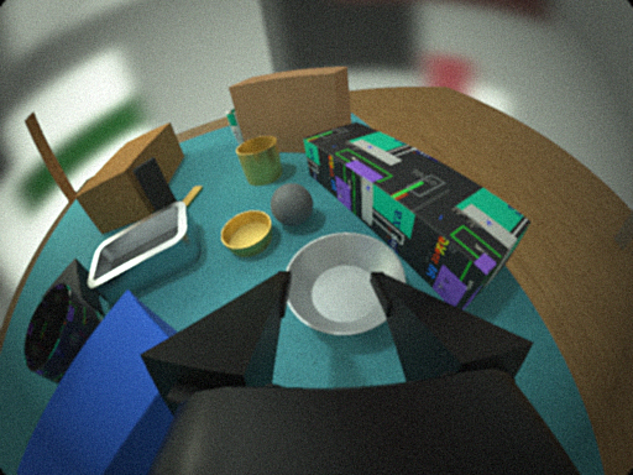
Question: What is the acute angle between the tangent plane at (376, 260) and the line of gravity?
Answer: 38°

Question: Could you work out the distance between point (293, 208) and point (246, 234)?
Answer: 0.062 metres

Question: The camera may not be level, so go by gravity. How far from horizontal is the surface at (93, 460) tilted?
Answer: 0°

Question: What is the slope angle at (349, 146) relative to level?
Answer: 0°

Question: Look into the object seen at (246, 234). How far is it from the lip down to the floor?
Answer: 0.014 metres

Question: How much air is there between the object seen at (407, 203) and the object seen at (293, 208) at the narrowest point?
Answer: 0.033 metres

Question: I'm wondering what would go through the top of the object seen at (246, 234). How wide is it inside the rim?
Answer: 0.050 metres

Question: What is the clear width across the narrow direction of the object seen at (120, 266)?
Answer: 0.061 metres

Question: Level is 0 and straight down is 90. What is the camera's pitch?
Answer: 46°

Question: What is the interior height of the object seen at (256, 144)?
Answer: 0.045 metres

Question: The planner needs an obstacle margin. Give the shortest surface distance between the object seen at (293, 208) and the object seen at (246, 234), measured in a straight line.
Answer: 0.004 metres

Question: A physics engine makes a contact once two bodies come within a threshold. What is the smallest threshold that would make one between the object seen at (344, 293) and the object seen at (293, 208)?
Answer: 0.040 metres

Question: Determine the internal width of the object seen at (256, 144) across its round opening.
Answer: 0.052 metres

